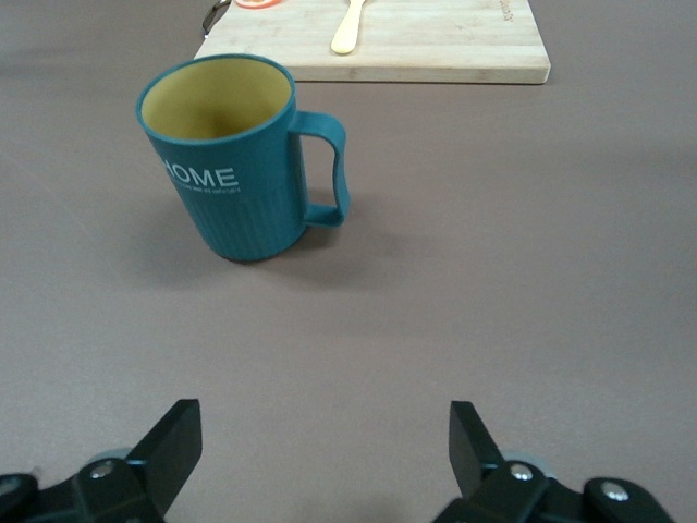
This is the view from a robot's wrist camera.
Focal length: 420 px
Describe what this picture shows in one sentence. A teal mug with a yellow inside stands on a grey surface near a pale wooden board, with two black gripper fingers at the bottom edge.
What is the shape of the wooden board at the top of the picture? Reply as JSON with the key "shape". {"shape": "rectangular"}
How far from the camera would you say the ribbed teal cup at x=242, y=159 is? (in metres) 0.210 m
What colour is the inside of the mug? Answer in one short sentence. The inside of the mug is yellow.
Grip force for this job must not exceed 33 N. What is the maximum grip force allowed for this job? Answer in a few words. 33 N
